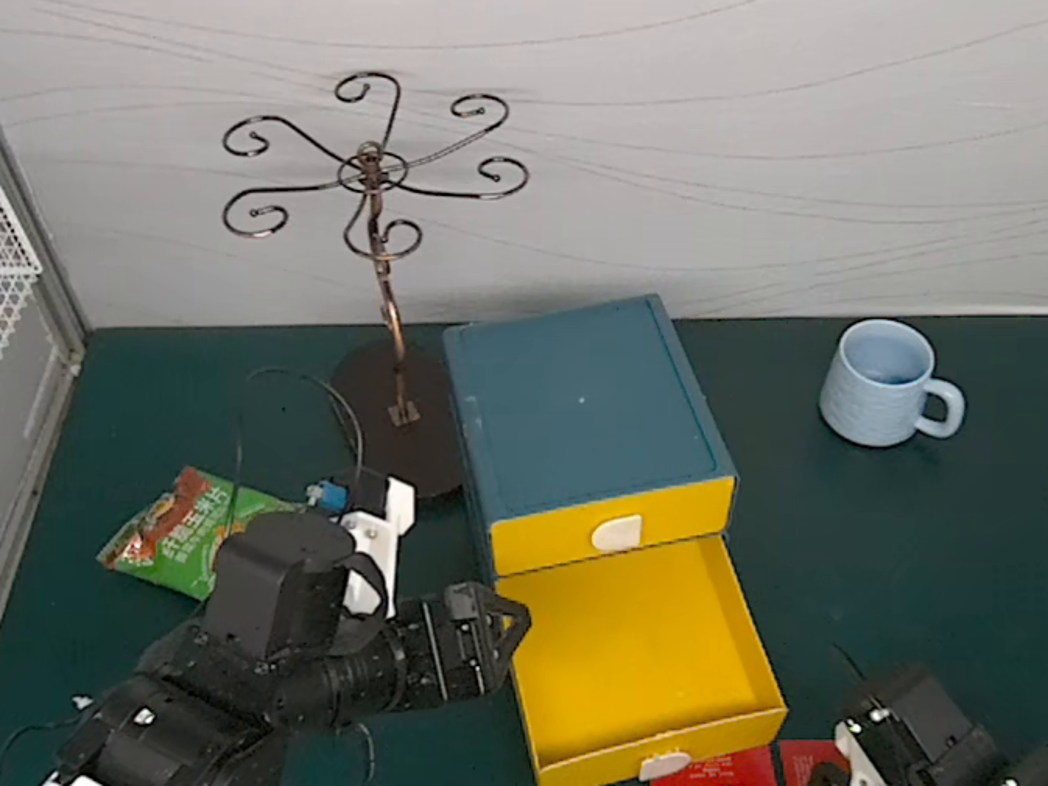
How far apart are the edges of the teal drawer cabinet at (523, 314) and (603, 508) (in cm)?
20.0
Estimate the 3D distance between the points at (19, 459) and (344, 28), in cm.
56.3
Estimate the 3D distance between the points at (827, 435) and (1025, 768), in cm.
53.4
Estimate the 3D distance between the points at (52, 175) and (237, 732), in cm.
77.0
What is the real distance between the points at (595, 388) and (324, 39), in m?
0.408
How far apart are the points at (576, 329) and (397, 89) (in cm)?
25.9
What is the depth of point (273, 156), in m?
0.920
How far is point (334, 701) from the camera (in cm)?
61.7
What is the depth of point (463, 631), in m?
0.666
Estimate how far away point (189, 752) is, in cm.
51.9
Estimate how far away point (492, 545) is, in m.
0.825
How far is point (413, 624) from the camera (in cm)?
66.0
